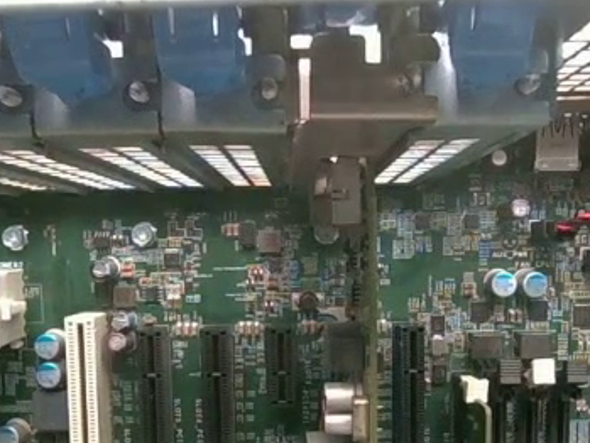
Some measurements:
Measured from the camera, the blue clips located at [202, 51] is 0.095 m away.
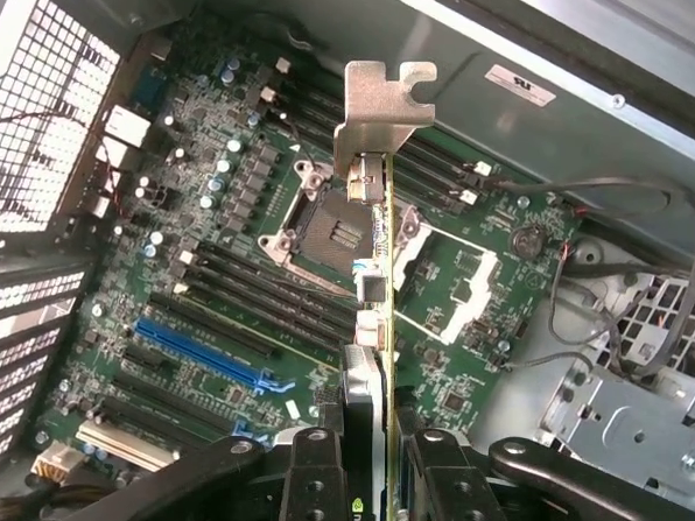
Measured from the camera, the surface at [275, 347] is 0.315 m away.
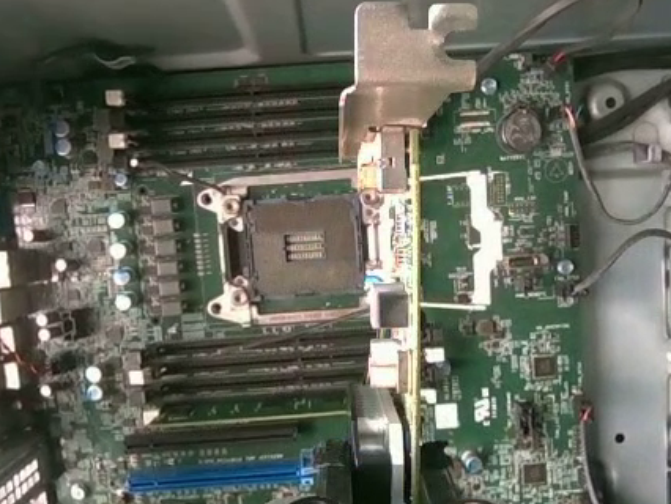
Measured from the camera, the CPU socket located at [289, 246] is 0.317 m away.
